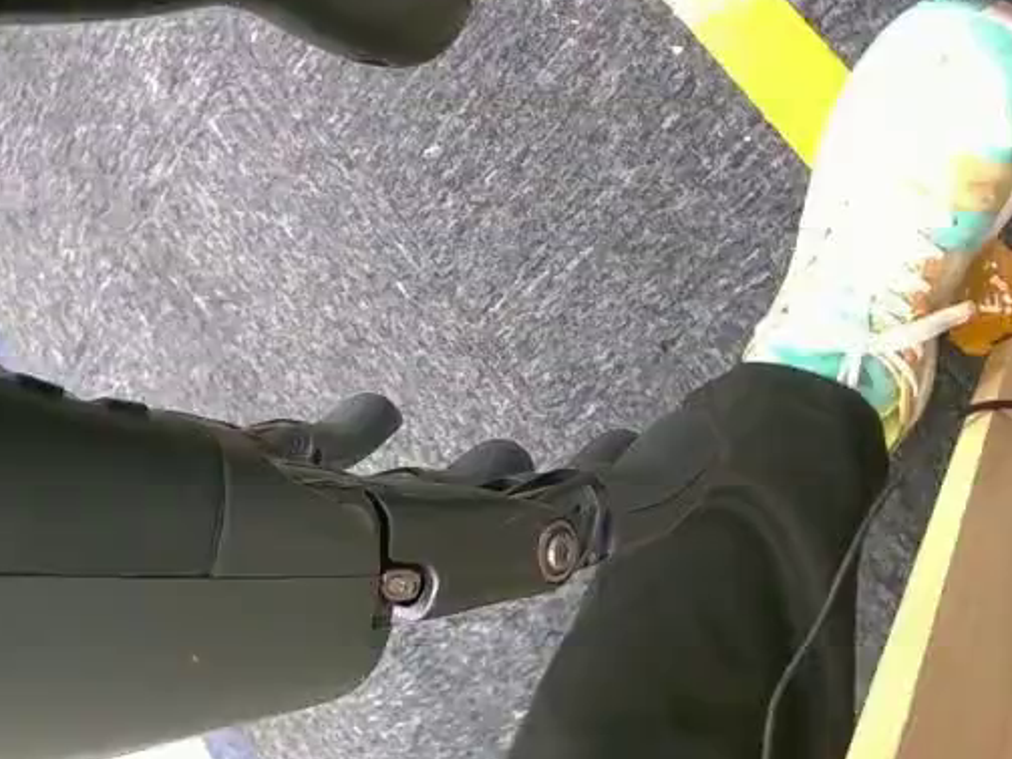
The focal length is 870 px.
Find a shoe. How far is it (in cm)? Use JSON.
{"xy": [936, 141], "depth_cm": 46.8}
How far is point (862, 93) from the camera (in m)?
0.510
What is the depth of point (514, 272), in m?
0.775
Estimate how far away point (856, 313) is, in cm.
47.9
